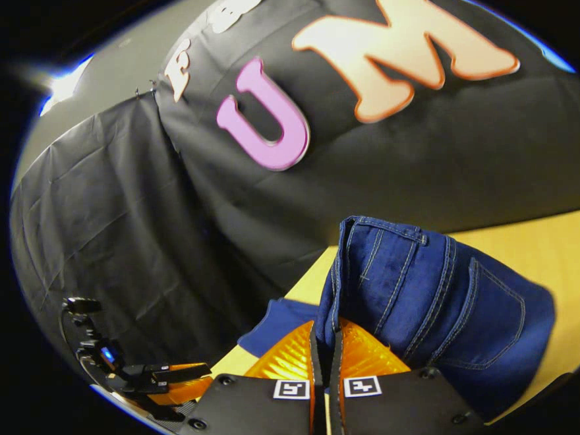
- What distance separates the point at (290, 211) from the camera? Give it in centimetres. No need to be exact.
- 64 cm
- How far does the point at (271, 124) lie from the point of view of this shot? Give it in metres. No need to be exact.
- 0.47 m
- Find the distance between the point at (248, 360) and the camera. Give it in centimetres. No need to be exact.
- 40 cm
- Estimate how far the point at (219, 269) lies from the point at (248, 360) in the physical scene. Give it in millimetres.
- 576 mm
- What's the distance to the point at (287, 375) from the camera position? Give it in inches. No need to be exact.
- 3 in
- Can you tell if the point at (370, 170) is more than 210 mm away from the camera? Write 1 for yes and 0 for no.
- 1
